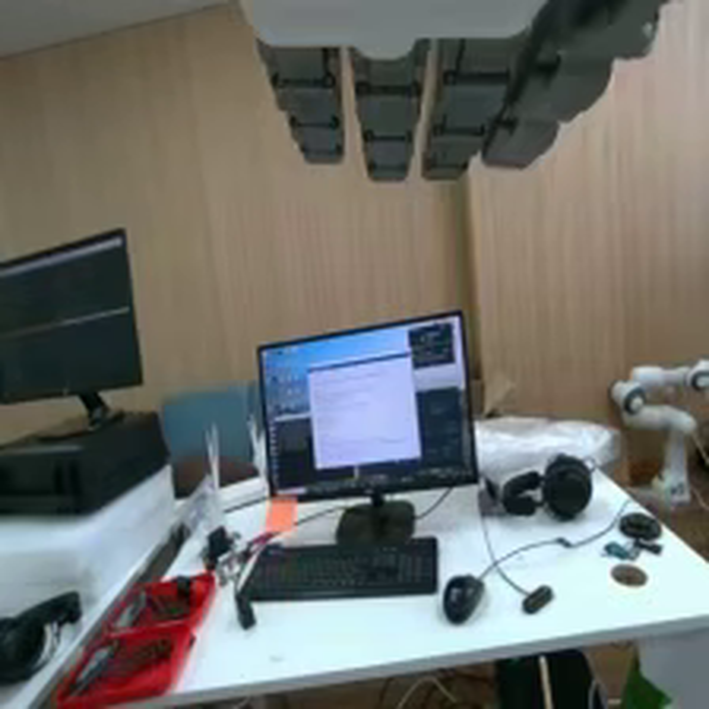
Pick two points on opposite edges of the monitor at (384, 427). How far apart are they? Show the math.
Real size ≈ 53.4 cm
Edges: (266, 439), (471, 419)
Size in pixels = sqrt((471 - 266)^2 + (439 - 419)^2) = 206 px
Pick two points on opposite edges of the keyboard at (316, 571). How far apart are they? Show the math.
Real size ≈ 43.4 cm
Edges: (250, 574), (437, 566)
Size in pixels = sqrt((437 - 250)^2 + (574 - 566)^2) = 187 px
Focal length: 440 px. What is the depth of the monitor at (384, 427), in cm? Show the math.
Depth = focal length * real size / size in pixels = 440 * 53.4 / 206 = 114.1 cm
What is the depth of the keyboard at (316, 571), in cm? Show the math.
Depth = focal length * real size / size in pixels = 440 * 43.4 / 187 = 102.1 cm
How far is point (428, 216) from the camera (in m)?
2.677
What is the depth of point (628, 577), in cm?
82.9
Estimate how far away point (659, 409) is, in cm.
241.9
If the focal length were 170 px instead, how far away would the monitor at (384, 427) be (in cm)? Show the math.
Depth = focal length * real size / size in pixels = 170 * 53.4 / 206 = 44.1 cm
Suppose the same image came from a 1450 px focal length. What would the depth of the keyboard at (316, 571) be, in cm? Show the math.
Depth = focal length * real size / size in pixels = 1450 * 43.4 / 187 = 336.5 cm
